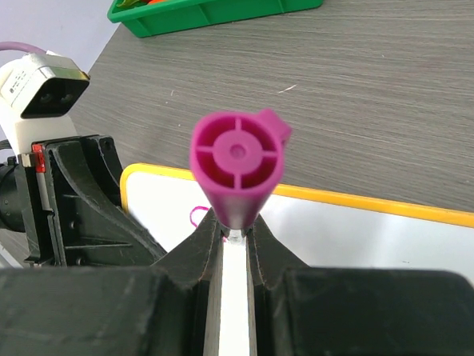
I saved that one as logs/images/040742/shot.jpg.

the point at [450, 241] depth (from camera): 14.2 centimetres
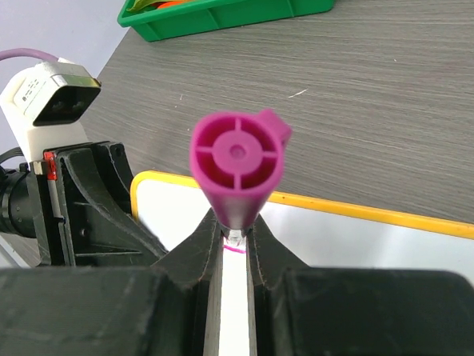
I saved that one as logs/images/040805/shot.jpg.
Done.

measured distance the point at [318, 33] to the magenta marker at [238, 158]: 41.5 centimetres
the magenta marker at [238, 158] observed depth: 5.4 centimetres
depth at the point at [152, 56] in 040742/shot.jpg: 53.5 centimetres
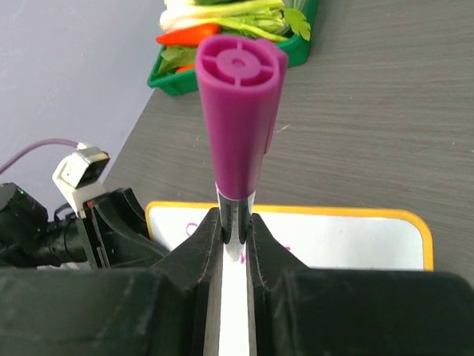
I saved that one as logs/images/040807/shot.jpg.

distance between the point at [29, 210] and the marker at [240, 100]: 39.8 centimetres
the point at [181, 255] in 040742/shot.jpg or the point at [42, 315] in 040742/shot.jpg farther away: The point at [181, 255] in 040742/shot.jpg
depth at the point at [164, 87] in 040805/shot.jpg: 50.4 centimetres
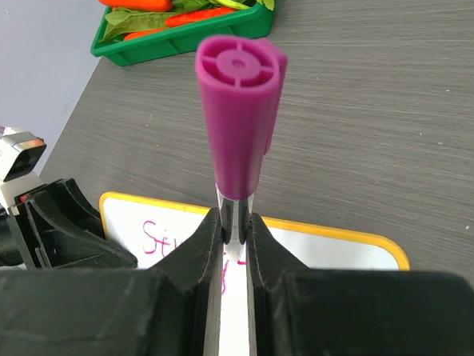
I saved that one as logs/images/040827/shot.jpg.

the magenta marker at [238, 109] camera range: 5.0 centimetres
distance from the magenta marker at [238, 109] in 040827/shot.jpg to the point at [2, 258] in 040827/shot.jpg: 38.0 centimetres
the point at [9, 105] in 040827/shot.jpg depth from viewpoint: 61.4 centimetres
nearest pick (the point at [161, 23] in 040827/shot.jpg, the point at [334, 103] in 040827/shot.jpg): The point at [334, 103] in 040827/shot.jpg
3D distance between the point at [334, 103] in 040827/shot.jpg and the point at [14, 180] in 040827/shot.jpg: 37.2 centimetres
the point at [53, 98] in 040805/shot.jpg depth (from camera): 20.9 centimetres
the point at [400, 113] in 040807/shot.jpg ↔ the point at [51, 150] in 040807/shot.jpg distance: 67.5 centimetres
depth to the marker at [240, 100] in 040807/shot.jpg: 4.8 centimetres
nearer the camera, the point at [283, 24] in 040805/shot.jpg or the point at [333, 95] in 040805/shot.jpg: The point at [333, 95] in 040805/shot.jpg
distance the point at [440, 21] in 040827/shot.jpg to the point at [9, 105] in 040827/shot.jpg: 73.5 centimetres
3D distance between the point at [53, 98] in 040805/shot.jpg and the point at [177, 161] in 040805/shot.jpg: 22.6 centimetres
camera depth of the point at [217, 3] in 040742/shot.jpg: 44.7 centimetres
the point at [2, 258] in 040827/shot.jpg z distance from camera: 32.6 centimetres
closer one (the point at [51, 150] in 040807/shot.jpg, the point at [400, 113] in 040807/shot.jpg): The point at [400, 113] in 040807/shot.jpg
